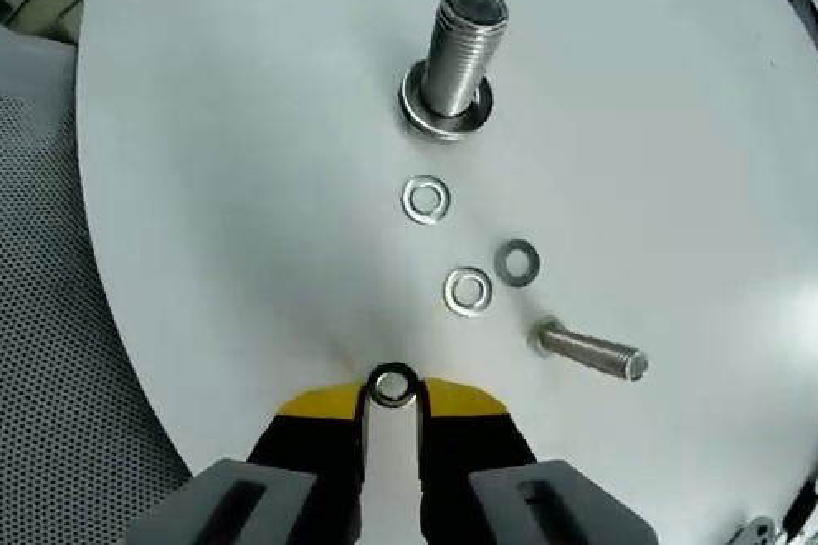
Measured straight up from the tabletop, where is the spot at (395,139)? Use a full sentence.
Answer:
Measured up from the tabletop, the spot at (395,139) is at 0.000 m.
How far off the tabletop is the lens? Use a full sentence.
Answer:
The camera is 0.136 m above the tabletop.
